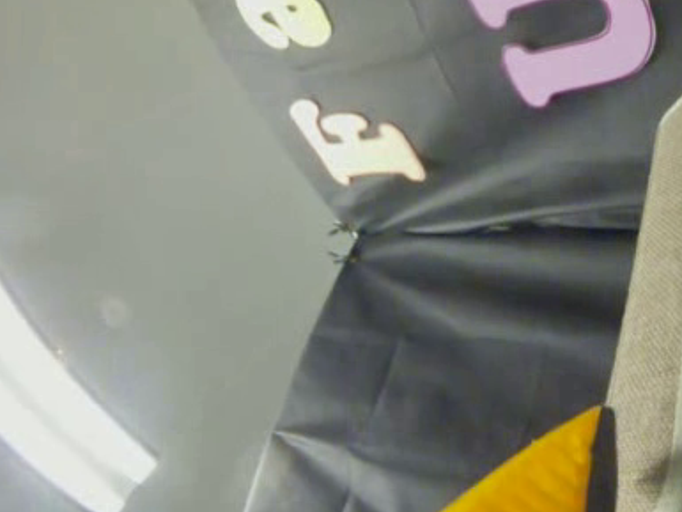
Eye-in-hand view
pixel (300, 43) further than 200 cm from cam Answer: No.
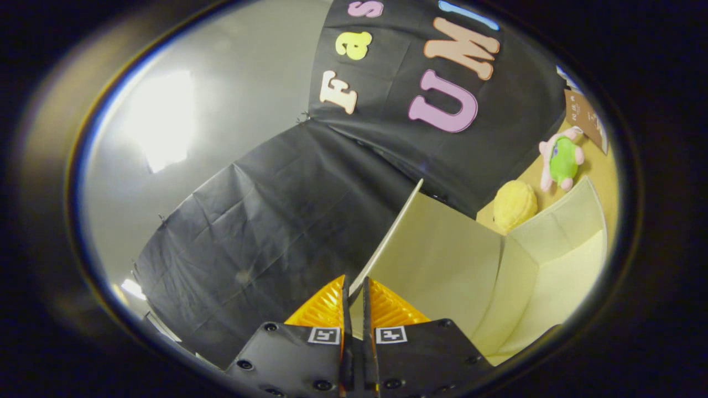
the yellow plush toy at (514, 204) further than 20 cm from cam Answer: Yes.
